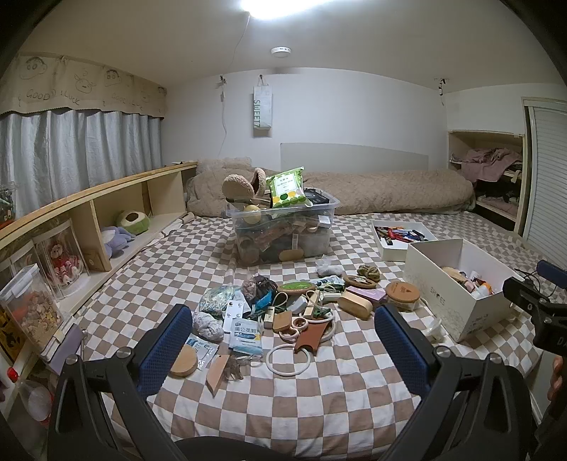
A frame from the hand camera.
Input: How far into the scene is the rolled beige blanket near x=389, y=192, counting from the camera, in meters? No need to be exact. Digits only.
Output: 1.12
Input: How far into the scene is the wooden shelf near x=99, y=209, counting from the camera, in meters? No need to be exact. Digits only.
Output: 0.71
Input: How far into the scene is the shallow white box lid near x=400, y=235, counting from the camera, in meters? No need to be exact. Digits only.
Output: 0.86
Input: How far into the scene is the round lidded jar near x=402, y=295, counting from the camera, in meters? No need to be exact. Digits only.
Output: 0.47
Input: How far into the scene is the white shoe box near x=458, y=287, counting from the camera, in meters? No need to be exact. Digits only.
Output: 0.34
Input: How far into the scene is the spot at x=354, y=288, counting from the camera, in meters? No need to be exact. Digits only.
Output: 0.52
